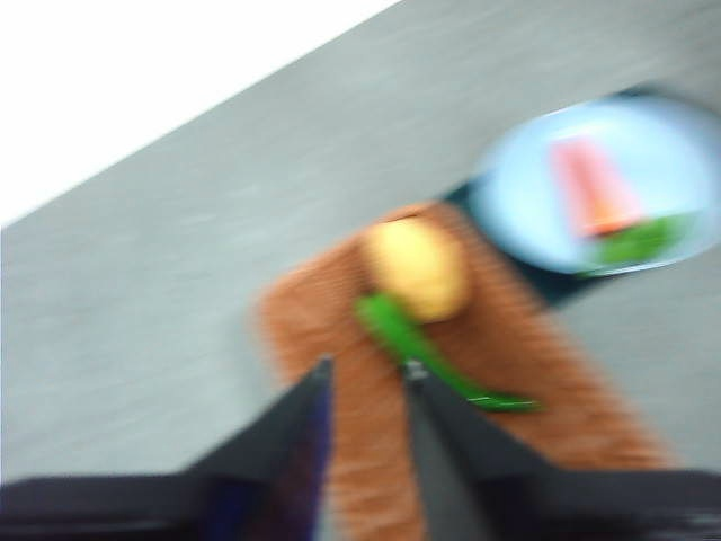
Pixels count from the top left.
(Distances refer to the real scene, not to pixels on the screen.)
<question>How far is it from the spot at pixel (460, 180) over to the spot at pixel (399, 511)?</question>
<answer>Approximately 32.9 cm</answer>
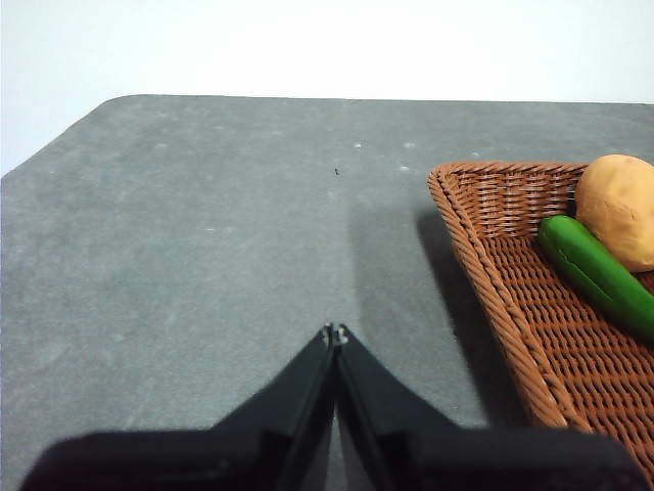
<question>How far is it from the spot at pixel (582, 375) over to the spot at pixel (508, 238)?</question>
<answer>Approximately 14.6 cm</answer>
